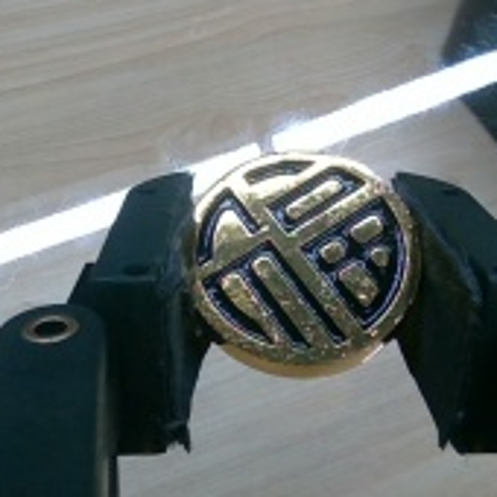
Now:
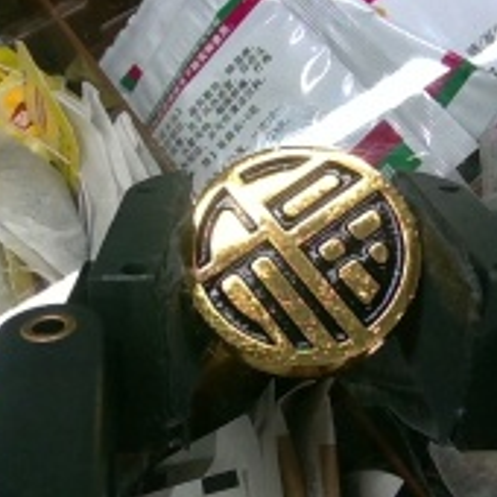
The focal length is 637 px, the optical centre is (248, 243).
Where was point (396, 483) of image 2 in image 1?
out of view
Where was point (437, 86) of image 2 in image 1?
out of view
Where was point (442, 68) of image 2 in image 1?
out of view
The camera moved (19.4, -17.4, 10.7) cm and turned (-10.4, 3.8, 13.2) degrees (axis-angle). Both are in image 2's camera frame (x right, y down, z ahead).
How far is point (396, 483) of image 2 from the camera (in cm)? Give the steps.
Match in image 1: out of view, so can't triangulate
Depth ≈ 10.3 cm
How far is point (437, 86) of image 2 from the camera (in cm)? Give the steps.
Match in image 1: out of view, so can't triangulate
Depth ≈ 13.7 cm
